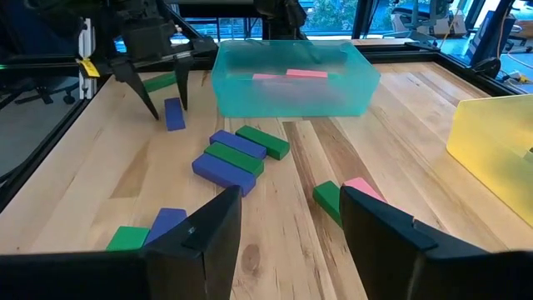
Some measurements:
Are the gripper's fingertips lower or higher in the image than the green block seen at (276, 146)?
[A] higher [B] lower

B

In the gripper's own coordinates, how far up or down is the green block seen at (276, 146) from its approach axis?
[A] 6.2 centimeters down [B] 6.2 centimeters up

A

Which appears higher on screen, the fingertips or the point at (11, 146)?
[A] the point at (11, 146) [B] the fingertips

A

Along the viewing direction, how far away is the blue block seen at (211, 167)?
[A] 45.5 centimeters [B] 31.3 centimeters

B

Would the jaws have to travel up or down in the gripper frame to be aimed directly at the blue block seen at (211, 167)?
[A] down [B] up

A

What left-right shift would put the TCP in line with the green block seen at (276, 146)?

0.4 centimeters to the left

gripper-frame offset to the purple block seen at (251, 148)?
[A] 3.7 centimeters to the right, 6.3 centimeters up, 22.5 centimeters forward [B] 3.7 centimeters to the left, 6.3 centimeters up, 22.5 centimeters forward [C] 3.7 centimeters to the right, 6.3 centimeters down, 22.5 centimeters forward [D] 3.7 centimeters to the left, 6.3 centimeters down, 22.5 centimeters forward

D

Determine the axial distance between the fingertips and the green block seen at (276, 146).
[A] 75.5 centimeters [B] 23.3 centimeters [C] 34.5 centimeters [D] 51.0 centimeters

B

